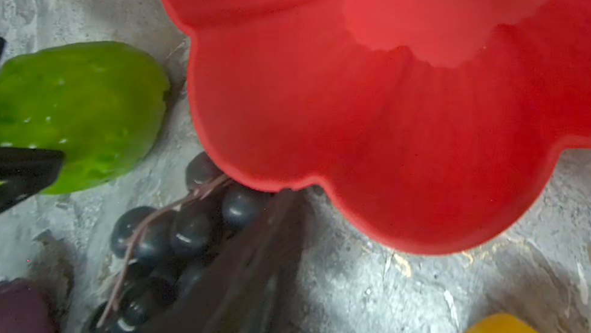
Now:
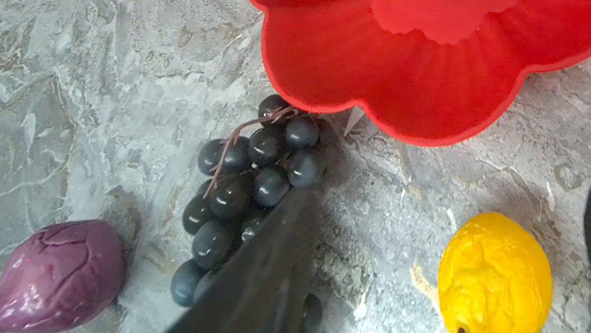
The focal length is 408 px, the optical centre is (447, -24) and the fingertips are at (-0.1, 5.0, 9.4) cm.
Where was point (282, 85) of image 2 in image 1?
[215, 146]
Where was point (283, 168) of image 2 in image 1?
[219, 254]
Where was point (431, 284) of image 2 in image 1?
out of view
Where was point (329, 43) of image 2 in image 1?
[282, 73]
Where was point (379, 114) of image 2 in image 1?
[348, 200]
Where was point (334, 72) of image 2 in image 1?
[288, 123]
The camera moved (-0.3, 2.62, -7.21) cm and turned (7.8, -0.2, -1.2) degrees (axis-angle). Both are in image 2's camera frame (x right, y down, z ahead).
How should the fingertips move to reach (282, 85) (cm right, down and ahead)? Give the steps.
Match in image 1: (215, 146)
Lens distortion: small
With the camera's turn undone = (215, 146) rotated by (-7.8, 0.2, 1.2) degrees = (197, 210)
Disparity in y = 210 − 85 = 125 px
Pixels from centre = 210 − (-24) = 234 px
Depth = (focal length × move down − pixels from centre × move ahead) / disparity = (408 × 2.62 − 234 × (-7.21)) / 125 = (1068.96 − (-1687.14)) / 125 = 2756.1 / 125 = 22.0 cm
Right of the camera ≈ -8.9 cm
Down from the camera ≈ 5.5 cm
Offset = (right, down, depth) − fingertips = (-8.9, 5.5, 22.0) − (-0.1, 5.0, 9.4) = (-8.8, 0.5, 12.6) cm
If I closed now, would that point be between the fingertips? no
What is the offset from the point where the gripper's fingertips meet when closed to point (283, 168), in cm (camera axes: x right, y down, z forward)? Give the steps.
Match in image 1: (219, 254)
Lens distortion: small
With the camera's turn undone = (219, 254) rotated by (-7.8, 0.2, 1.2) degrees = (188, 338)
Disparity in y = 338 − 168 = 170 px
Pixels from centre = 338 − (-24) = 362 px
Depth = (focal length × move down − pixels from centre × move ahead) / disparity = (408 × 2.62 − 362 × (-7.21)) / 170 = (1068.96 − (-2610.02)) / 170 = 3678.98 / 170 = 21.6 cm
Right of the camera ≈ -8.6 cm
Down from the camera ≈ 9.5 cm
Offset = (right, down, depth) − fingertips = (-8.6, 9.5, 21.6) − (-0.1, 5.0, 9.4) = (-8.5, 4.5, 12.2) cm
If I closed now, would that point be between the fingertips? no
